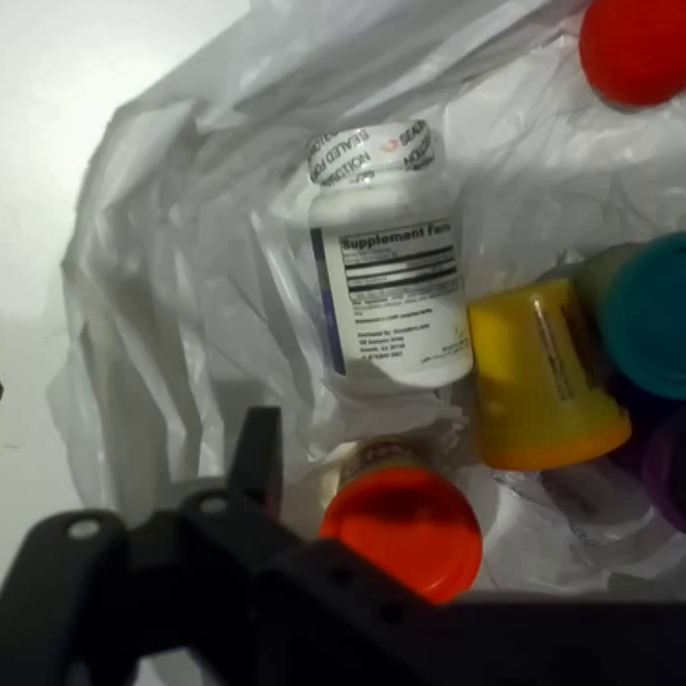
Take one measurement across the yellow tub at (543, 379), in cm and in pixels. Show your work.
Real size ~ 5.8 cm
Edge pixels: (519, 287), (561, 468)
Size in pixels = sqrt((561 - 519)**2 + (468 - 287)**2) = 186 px
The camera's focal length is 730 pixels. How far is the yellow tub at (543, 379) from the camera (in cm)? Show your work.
Distance from the camera = focal length * real size / size in pixels = 730 * 5.8 / 186 = 22.8 cm
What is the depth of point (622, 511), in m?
0.276
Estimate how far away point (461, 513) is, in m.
0.223
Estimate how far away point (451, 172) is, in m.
0.253
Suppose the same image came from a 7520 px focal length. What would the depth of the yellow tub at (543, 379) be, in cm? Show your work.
Distance from the camera = focal length * real size / size in pixels = 7520 * 5.8 / 186 = 234.5 cm
